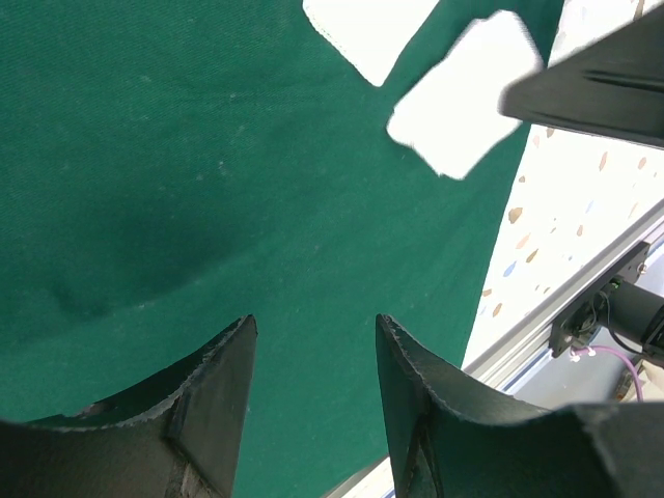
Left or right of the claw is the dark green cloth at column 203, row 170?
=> left
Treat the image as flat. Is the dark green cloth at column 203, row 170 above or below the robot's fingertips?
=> above
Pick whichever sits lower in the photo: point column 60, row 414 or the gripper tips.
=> point column 60, row 414
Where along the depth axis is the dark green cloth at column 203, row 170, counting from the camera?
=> 153 mm
